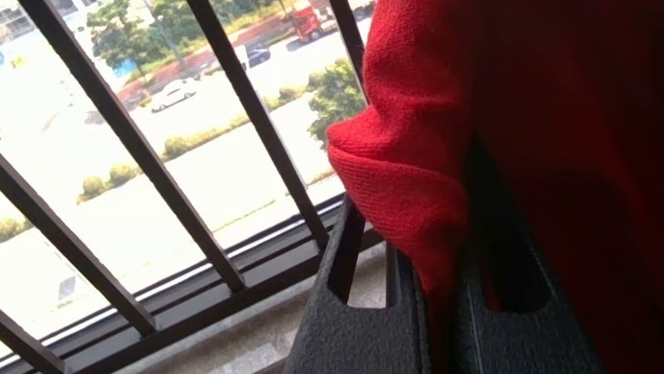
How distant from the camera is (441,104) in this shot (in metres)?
0.090

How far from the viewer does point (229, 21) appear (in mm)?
606

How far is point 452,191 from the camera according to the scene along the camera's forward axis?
8.9 cm

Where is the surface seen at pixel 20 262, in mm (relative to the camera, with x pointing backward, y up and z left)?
(-715, -89, 370)

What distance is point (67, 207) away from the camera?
687 millimetres

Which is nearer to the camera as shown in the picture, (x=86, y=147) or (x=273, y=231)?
(x=86, y=147)

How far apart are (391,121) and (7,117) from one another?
0.608m

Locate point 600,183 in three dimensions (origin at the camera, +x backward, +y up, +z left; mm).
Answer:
(-126, 1, -60)

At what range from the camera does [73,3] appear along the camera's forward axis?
1.804 ft

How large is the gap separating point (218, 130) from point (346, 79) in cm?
16.4

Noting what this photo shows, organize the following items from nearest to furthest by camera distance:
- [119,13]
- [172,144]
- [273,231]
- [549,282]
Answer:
[549,282], [119,13], [172,144], [273,231]

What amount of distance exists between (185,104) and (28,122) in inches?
6.18

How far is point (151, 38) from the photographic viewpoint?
1.951 ft

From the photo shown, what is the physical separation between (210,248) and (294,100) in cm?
21.1

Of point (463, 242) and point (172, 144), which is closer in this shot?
point (463, 242)

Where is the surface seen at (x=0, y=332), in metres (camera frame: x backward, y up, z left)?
(-0.714, -0.171, 0.390)

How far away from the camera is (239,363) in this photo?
769 mm

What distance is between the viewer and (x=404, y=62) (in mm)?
94

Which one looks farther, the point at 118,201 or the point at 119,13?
the point at 118,201

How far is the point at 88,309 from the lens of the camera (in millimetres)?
804

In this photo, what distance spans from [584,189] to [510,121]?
0.023m

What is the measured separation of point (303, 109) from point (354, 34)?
12.6cm

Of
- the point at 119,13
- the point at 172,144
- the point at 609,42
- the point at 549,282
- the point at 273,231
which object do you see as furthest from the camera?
the point at 273,231
